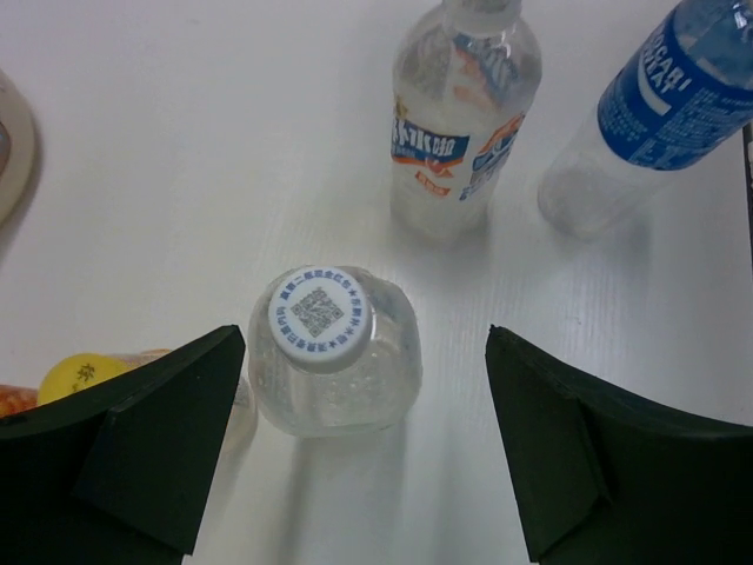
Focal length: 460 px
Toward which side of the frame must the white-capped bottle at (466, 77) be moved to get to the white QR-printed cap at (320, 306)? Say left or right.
Left

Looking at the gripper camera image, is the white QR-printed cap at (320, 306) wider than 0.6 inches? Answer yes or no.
Yes

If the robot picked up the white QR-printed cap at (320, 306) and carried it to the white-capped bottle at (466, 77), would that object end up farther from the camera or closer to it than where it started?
Farther

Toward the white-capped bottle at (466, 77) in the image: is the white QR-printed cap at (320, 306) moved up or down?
Up

